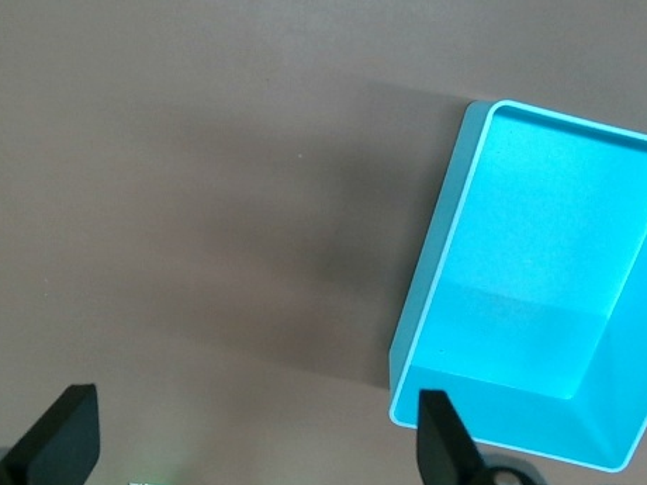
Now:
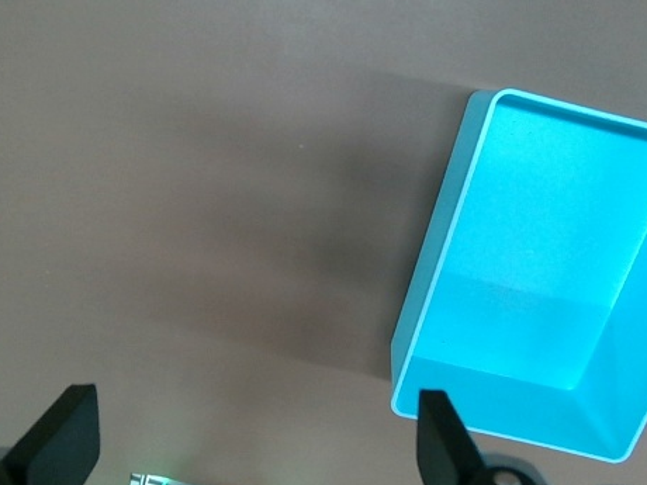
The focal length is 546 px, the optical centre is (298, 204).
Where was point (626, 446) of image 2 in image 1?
[624, 455]
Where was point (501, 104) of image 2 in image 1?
[498, 115]
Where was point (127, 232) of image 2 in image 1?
[126, 240]
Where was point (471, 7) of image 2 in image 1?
[469, 19]
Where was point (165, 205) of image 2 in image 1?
[164, 214]
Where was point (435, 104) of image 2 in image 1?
[433, 114]
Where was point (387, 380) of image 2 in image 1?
[385, 388]
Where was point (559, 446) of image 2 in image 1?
[556, 455]
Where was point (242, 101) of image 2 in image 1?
[242, 111]
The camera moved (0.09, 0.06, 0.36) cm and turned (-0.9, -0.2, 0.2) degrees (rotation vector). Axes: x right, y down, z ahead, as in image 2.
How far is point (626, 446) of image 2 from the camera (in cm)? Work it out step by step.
Same point in image 1: (624, 455)
Lens distortion: small
Without the rotation = (624, 455) rotated by (0.9, 0.2, -0.2) degrees = (625, 444)
Disparity in y = 444 − 446 = -2 px, too small to triangulate
Estimated depth ≈ 51.3 cm
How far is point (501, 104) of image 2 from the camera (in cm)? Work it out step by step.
Same point in image 1: (498, 115)
Lens distortion: small
Without the rotation = (498, 115) rotated by (0.9, 0.2, -0.2) degrees = (500, 105)
Disparity in x = 500 − 501 = -1 px, too small to triangulate
Estimated depth ≈ 52.9 cm
